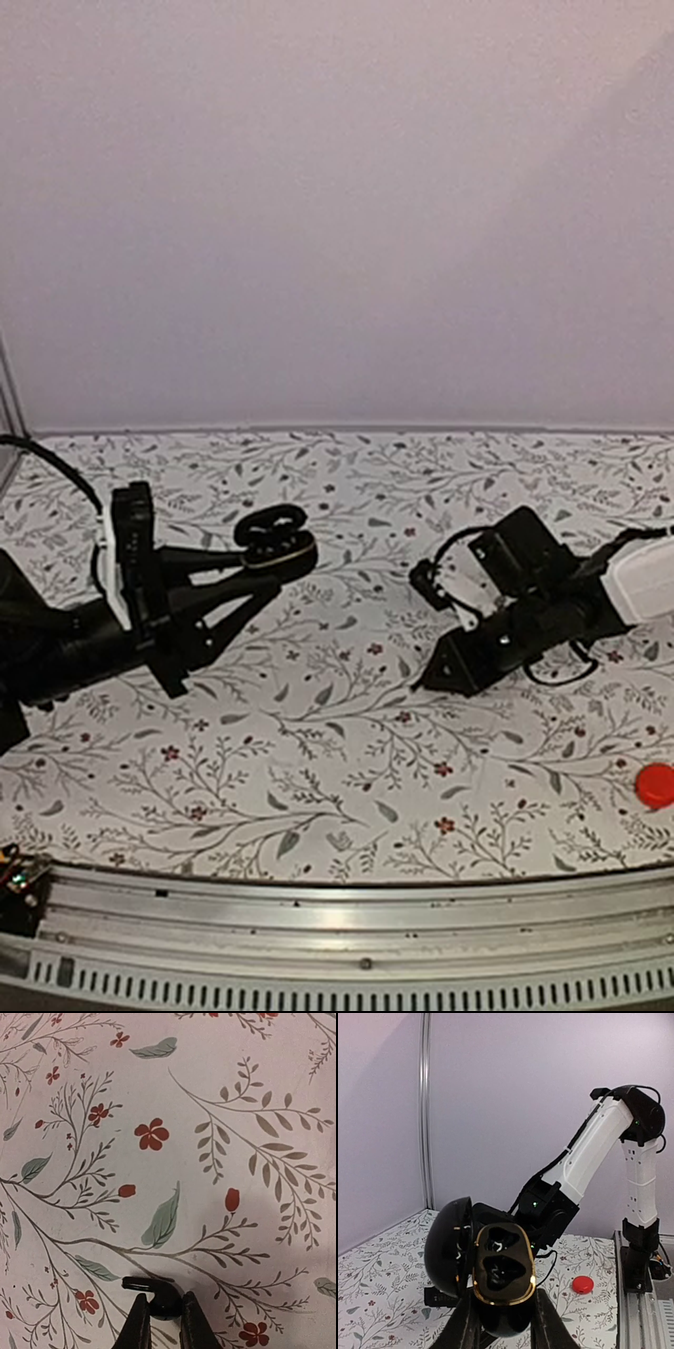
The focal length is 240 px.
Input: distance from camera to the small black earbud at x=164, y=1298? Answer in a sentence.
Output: From the viewpoint of this photo, the small black earbud at x=164, y=1298 is 95mm away.
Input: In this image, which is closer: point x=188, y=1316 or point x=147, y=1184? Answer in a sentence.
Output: The nearer to the camera, of point x=188, y=1316 and point x=147, y=1184, is point x=188, y=1316.
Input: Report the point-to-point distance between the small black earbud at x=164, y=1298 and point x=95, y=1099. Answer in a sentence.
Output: Measured in 3D, the distance from the small black earbud at x=164, y=1298 to point x=95, y=1099 is 109mm.
